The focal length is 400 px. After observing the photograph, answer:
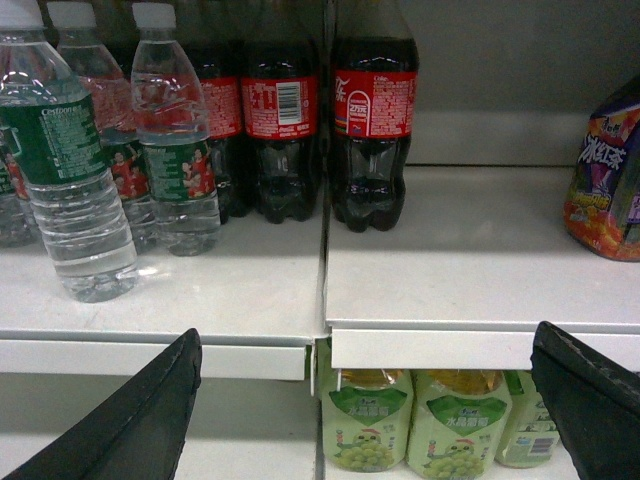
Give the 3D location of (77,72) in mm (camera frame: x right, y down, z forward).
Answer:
(-205, -145, 326)

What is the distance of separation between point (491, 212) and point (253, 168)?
11.27 inches

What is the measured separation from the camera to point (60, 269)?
12.63 inches

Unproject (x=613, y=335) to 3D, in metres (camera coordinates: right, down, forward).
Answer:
(0.217, 0.066, 0.302)

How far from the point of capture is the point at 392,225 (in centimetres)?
43.8

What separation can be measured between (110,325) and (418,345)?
0.24 m

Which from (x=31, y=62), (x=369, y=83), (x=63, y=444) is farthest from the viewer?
(x=369, y=83)

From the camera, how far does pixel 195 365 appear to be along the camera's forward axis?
0.10m

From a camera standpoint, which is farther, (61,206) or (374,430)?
(374,430)

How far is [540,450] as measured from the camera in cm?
46.1

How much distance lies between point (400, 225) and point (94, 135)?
30.4 centimetres

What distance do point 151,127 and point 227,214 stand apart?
0.468 ft

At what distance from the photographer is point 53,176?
0.28 meters

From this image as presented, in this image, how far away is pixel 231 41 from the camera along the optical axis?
391 mm

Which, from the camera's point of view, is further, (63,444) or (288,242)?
(288,242)

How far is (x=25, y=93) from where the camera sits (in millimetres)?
258

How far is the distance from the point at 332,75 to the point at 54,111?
0.785ft

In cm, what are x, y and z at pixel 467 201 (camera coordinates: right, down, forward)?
(17.8, -6.0, 50.8)

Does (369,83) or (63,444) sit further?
(369,83)

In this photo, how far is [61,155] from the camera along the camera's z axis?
27.6cm

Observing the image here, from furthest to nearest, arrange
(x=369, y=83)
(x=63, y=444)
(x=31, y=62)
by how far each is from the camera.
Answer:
(x=369, y=83), (x=31, y=62), (x=63, y=444)

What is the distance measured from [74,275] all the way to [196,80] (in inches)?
7.59

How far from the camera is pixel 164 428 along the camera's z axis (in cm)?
8.0
